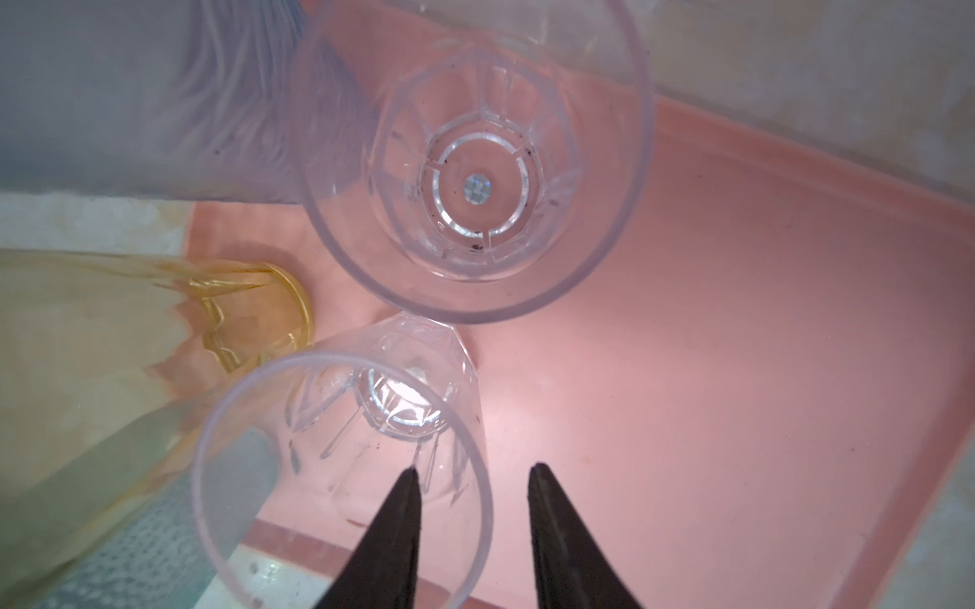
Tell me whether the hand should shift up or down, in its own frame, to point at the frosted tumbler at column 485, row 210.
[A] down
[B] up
[B] up
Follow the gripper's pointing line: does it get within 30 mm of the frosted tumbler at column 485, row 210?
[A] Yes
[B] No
[B] No
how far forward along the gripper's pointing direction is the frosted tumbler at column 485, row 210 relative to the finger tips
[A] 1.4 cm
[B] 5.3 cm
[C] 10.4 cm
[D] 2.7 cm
[C] 10.4 cm
